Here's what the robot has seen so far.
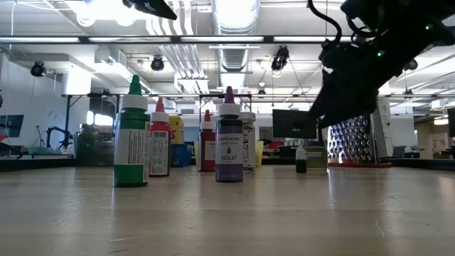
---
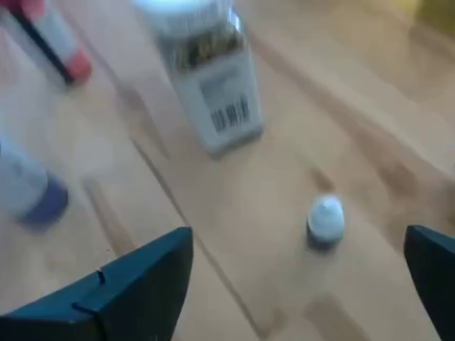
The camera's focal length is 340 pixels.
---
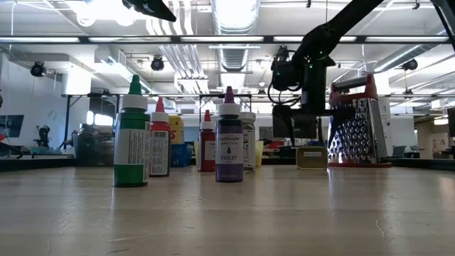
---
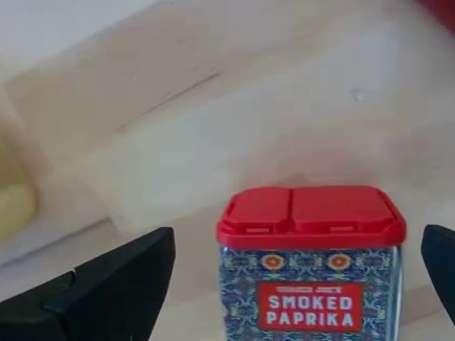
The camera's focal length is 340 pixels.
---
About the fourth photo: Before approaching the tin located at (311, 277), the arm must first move 0.2 centimeters to the right and 1.7 centimeters down.
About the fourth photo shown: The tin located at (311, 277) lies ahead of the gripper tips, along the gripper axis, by 0.6 centimeters.
